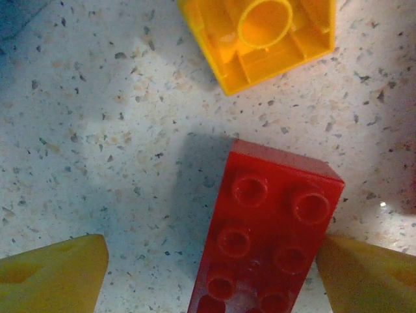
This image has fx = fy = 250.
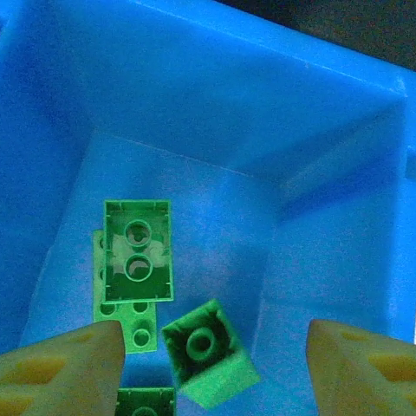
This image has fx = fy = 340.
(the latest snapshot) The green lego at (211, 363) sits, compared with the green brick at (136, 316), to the right in the photo.
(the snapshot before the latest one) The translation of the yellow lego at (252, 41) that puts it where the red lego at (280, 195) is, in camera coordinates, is 9 mm right, 40 mm down and 6 mm forward.
